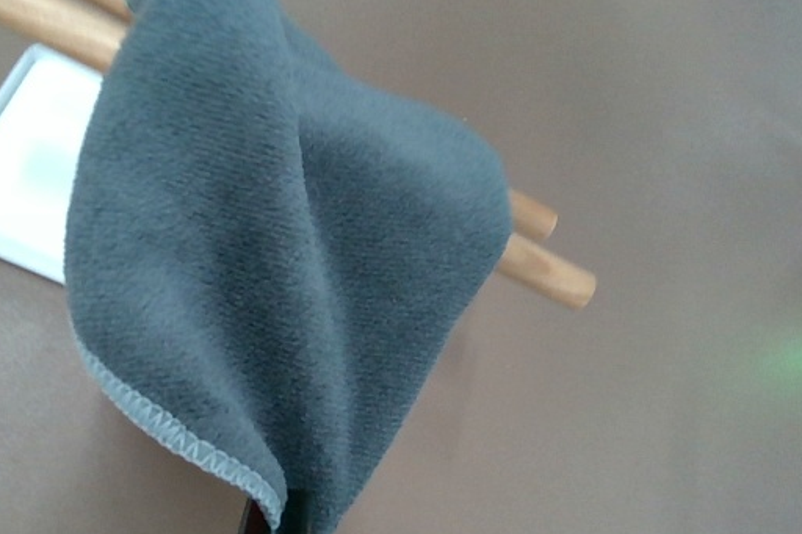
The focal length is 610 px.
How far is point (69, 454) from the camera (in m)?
0.252
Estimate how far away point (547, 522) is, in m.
0.326
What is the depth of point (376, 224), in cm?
15.4
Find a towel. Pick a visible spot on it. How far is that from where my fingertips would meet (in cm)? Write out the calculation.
Where the fingertips would meet: pixel (278, 524), depth ≈ 16.4 cm
Towel: pixel (285, 232), depth ≈ 13.6 cm
Forward = object depth − fingertip depth = 13.6 − 16.4 = -2.8 cm
Right of the fingertips ≈ 0.3 cm
Down from the fingertips ≈ -7.6 cm
Distance = √(forward² + right² + down²) = √((-2.8)² + 0.3² + (-7.6)²) = 8.1 cm
